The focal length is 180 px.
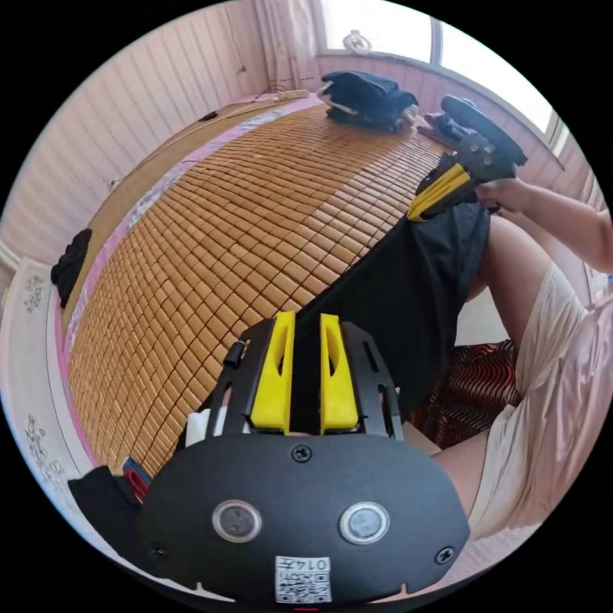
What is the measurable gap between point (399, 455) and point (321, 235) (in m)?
0.352

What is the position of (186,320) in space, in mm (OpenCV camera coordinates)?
(-246, 16, 312)

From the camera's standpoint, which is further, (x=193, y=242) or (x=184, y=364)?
(x=193, y=242)

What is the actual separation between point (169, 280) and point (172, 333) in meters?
0.136

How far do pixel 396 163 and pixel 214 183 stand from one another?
0.561 m

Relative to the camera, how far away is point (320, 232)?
33.5 centimetres

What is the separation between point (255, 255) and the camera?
0.338 metres

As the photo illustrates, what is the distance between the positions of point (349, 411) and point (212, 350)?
0.294 m

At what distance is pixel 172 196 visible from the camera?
454 mm

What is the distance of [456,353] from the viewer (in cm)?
45.4

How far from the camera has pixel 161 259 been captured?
36.5 cm

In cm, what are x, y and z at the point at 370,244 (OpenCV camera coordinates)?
(11.7, -13.0, 31.8)

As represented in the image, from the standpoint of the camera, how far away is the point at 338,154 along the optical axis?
41.4cm

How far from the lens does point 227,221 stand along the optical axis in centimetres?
37.7

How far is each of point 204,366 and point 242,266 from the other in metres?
0.201

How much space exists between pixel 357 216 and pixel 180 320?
427mm

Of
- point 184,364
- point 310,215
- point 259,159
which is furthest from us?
point 259,159

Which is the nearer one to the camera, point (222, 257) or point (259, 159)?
point (222, 257)

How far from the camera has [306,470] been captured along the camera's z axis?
0.135ft

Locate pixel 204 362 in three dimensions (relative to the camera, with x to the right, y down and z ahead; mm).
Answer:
(-189, 88, 283)

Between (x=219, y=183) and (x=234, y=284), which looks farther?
(x=219, y=183)

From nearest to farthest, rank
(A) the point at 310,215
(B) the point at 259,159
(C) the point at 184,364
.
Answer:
(C) the point at 184,364 < (A) the point at 310,215 < (B) the point at 259,159

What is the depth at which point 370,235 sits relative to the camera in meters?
0.323
